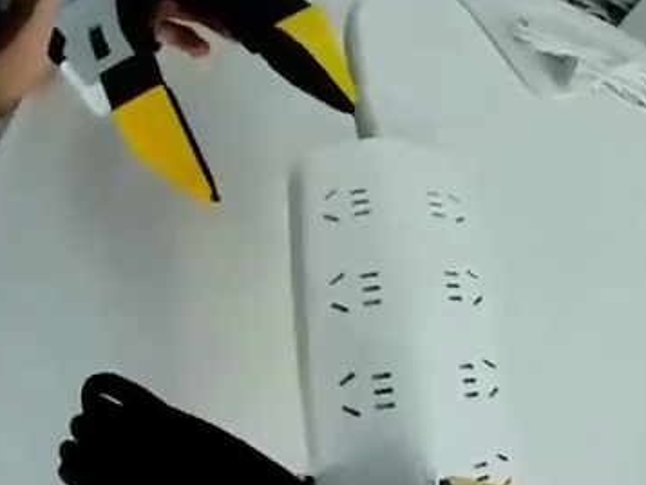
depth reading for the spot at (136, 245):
206 mm.
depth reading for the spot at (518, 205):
243 mm.
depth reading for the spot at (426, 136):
267 mm.
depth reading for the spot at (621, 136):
303 mm.
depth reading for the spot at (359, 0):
360 mm.
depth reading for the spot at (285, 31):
146 mm.
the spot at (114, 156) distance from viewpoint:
234 mm.
